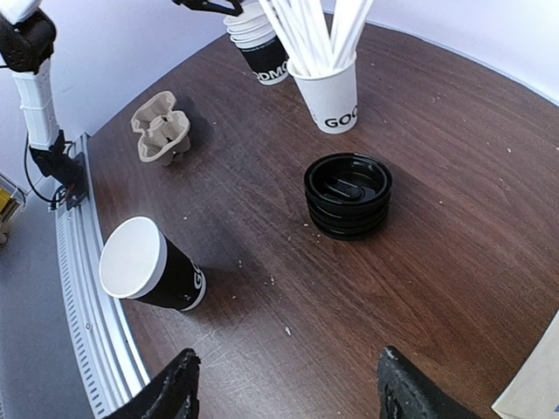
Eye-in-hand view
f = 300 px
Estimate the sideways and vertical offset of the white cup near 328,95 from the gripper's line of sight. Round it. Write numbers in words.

right five centimetres, up seven centimetres

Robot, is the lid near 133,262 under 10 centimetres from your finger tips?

no

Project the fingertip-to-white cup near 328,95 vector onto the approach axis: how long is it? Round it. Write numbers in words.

thirty-one centimetres

